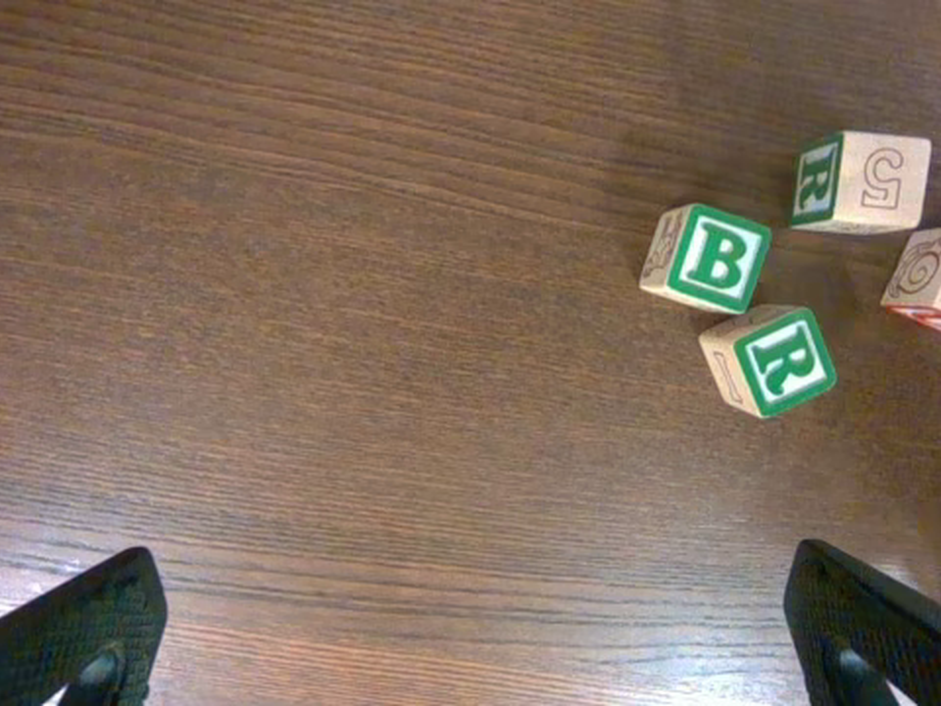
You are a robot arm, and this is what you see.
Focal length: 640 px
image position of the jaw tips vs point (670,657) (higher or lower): higher
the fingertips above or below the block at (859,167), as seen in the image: below
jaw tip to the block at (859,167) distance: 19.7cm
